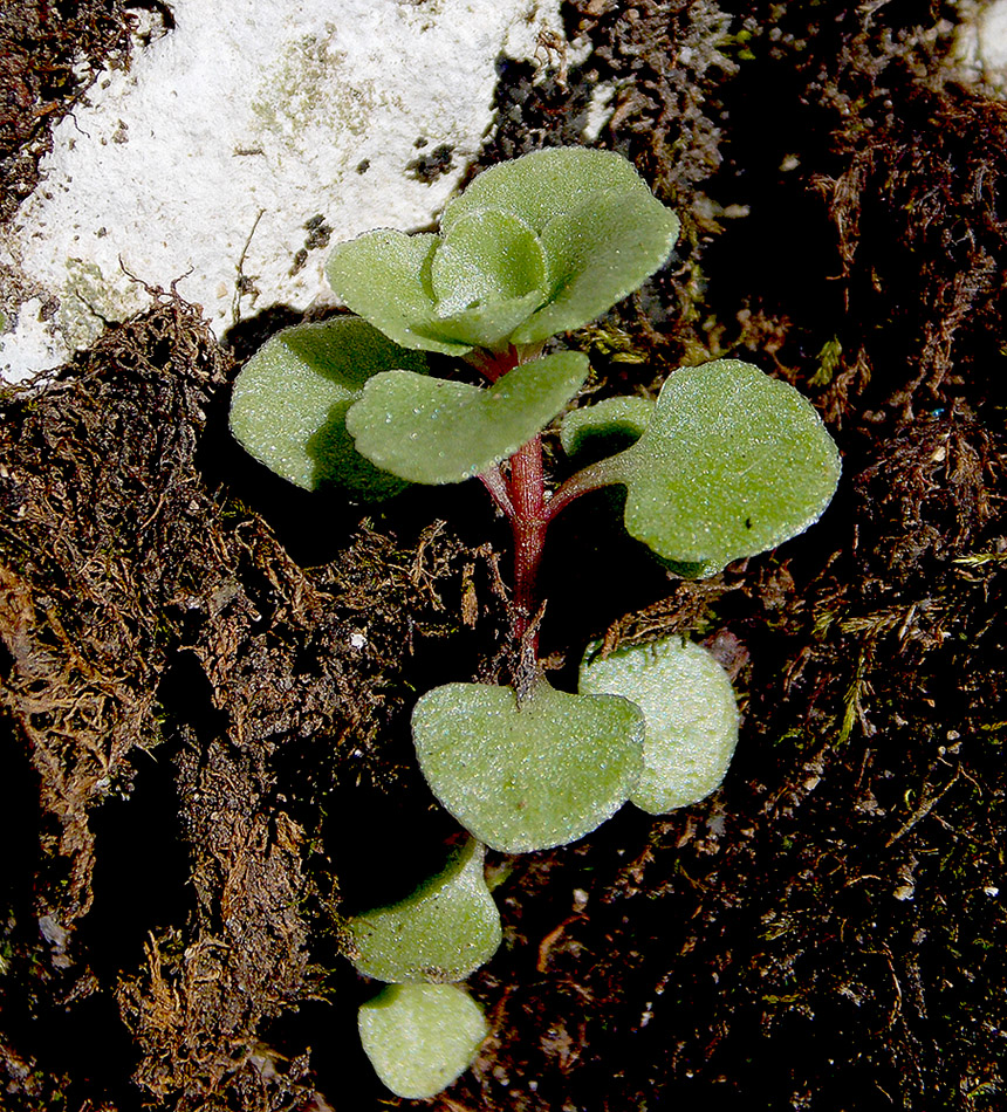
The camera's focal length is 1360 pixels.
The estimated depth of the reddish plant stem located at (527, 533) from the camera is 0.079 meters.
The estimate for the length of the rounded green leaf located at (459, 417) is 0.012 meters.
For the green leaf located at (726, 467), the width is 0.011 meters.
